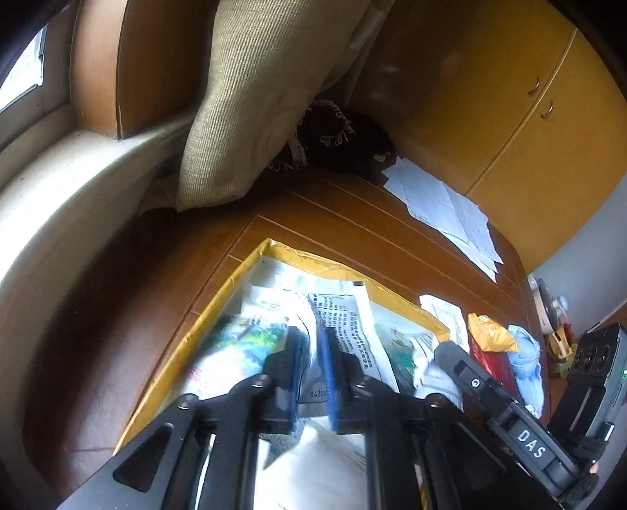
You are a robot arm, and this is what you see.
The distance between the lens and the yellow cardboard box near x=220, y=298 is 15.4 centimetres.
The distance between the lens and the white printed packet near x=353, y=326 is 14.8 centimetres.
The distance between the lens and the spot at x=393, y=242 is 31.2 centimetres.
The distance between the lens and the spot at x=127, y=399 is 11.7 centimetres.
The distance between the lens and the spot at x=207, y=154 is 16.4 centimetres.
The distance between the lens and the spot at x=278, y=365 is 9.0 centimetres.
